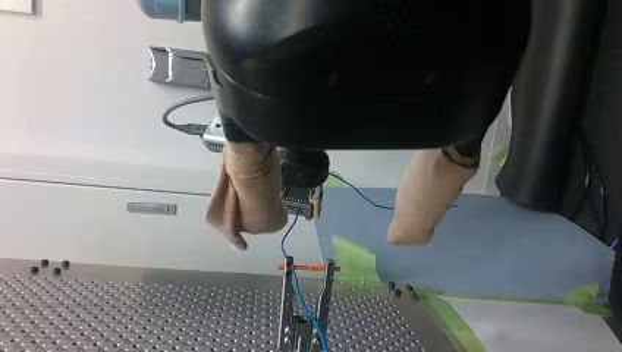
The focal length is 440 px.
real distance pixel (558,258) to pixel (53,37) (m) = 1.36
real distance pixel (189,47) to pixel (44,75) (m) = 0.39
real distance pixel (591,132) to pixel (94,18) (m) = 1.32
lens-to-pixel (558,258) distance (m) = 0.92
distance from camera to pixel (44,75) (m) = 1.22
